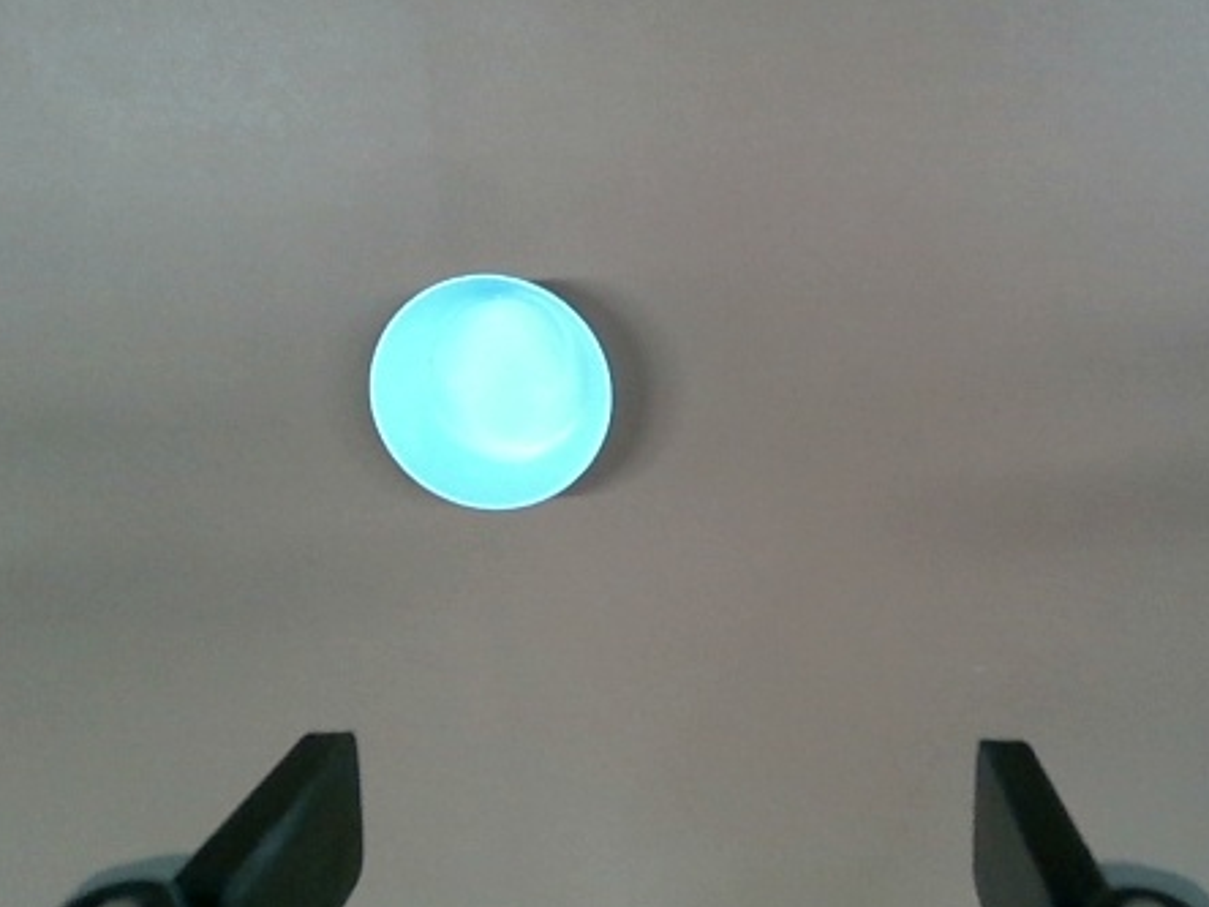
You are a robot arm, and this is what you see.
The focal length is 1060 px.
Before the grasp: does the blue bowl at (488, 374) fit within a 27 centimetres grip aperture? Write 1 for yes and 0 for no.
1
